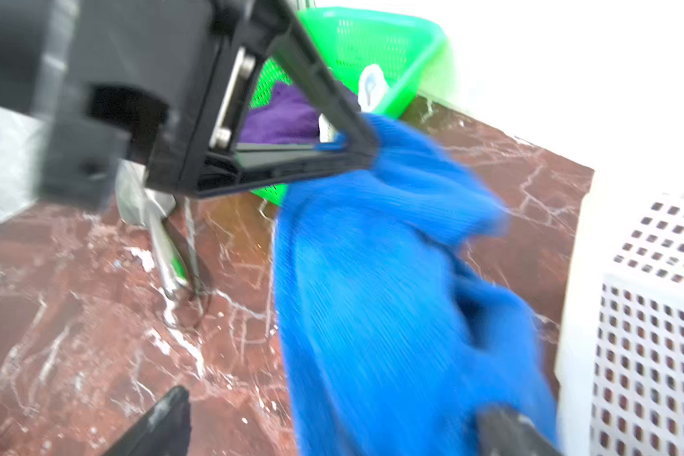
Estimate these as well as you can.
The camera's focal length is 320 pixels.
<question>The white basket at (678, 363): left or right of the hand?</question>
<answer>Right.</answer>
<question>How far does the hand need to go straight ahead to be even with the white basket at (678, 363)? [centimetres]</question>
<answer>About 11.7 centimetres.</answer>
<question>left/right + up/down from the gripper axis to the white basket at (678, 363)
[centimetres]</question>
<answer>Right: 28.5 centimetres and down: 12.7 centimetres.</answer>
